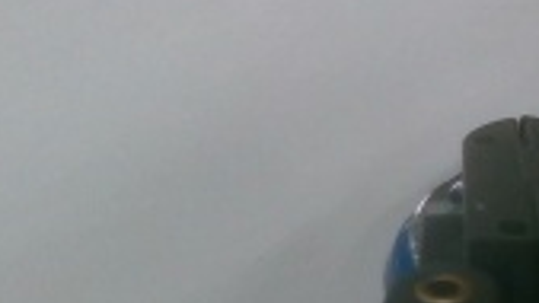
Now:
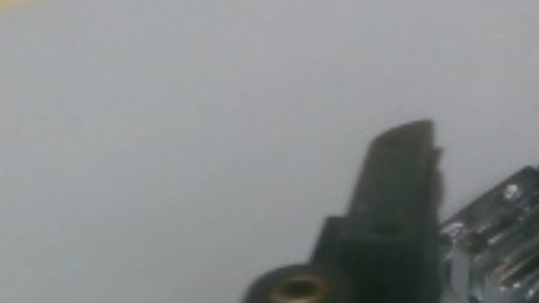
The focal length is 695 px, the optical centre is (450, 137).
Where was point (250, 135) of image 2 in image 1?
[233, 76]
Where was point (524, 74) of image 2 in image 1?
out of view
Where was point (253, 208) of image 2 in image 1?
[235, 159]
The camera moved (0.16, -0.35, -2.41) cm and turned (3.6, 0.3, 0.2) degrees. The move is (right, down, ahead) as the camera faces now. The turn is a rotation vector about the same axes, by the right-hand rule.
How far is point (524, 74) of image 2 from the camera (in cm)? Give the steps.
Match in image 1: out of view, so can't triangulate
Depth ≈ 22.0 cm
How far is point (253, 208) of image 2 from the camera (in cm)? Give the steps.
Match in image 1: (235, 159)
Lens distortion: small
Corrected for the turn = (235, 159) rotated by (-3.6, -0.3, -0.2) degrees = (230, 204)
Shift in x = 230 - 253 = -23 px
Pixels from centre = 230 - 450 = -220 px
Depth = (focal length * move right - pixels from centre * move ahead) / shift = (695 * 0.16 - (-220) * (-2.41)) / (-23) = (111.2 - 530.2) / (-23) = -419 / (-23) = 18.2 cm
